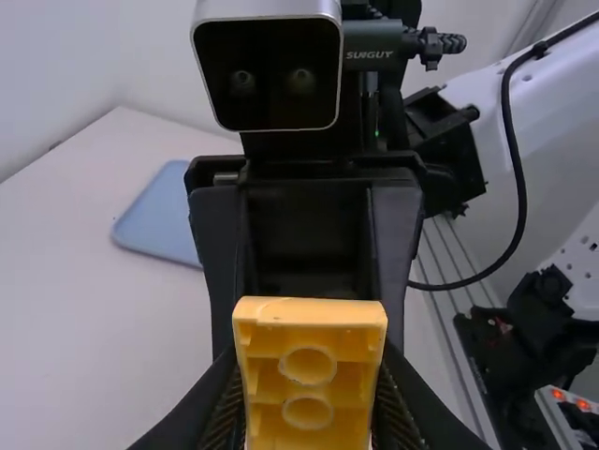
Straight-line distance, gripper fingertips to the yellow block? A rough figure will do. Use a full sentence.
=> The distance separating the yellow block from the fingertips is 2 centimetres.
